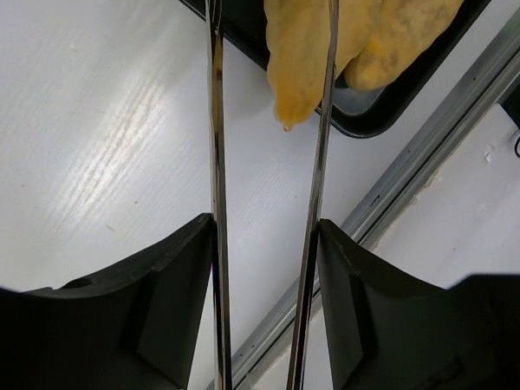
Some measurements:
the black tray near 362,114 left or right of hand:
Right
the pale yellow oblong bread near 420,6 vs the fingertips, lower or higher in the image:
Higher
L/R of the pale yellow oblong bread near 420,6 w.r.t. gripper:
Right
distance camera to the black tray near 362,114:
31.3 cm
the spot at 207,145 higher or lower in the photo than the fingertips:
Higher
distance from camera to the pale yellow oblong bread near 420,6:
25.5 cm
